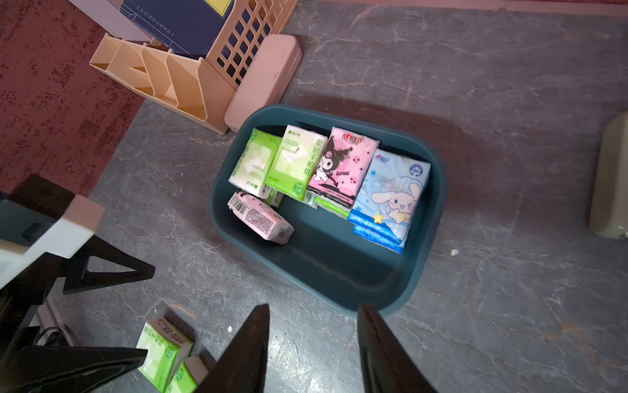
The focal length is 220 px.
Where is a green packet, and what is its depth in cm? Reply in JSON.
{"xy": [299, 152], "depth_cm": 25.1}
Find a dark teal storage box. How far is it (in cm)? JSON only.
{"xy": [345, 269], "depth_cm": 25.5}
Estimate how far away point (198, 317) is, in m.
0.314
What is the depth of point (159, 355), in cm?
28.8
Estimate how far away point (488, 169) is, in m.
0.234
